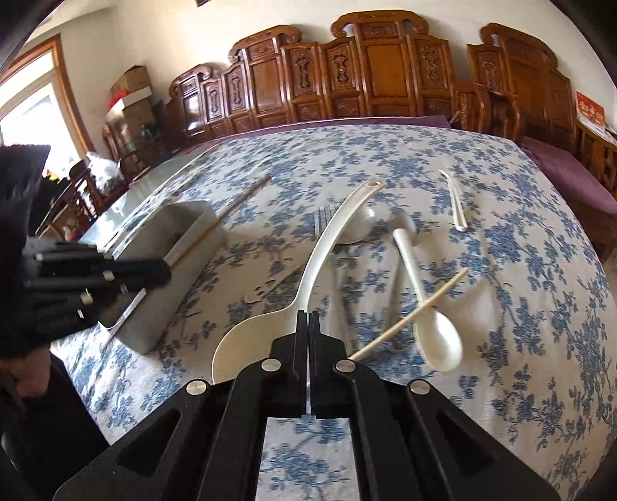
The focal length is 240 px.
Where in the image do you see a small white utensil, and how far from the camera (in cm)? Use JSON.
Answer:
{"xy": [457, 204], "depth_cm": 25.3}

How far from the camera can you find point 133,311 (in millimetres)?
181

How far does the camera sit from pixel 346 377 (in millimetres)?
73

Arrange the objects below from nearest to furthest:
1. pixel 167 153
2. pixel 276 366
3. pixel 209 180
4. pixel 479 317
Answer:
pixel 276 366, pixel 479 317, pixel 209 180, pixel 167 153

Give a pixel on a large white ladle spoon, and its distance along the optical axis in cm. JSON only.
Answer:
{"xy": [324, 247], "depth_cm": 13.2}

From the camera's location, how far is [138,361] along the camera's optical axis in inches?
7.68

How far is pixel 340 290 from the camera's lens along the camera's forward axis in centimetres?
21.4

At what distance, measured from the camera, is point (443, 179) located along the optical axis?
0.31 meters

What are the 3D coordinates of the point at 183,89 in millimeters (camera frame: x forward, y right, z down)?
(1336, -986, -1356)

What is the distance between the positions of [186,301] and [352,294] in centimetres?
18.3

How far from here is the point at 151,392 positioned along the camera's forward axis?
0.550 feet

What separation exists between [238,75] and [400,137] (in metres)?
1.34

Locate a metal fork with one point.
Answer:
(323,220)

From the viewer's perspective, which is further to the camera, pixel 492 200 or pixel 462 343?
pixel 492 200

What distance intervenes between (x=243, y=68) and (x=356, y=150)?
132.8cm

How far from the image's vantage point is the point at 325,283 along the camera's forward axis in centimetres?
22.2

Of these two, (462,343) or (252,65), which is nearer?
(462,343)

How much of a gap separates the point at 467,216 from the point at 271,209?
0.880 feet

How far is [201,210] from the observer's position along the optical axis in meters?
0.31

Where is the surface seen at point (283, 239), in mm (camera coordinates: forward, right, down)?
(283, -29, -25)

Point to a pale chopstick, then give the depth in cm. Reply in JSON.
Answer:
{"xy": [409, 316], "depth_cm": 17.0}

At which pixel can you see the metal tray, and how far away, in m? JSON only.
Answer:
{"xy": [154, 308], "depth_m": 0.206}

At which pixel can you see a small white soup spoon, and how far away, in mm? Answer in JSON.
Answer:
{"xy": [432, 320], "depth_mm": 166}
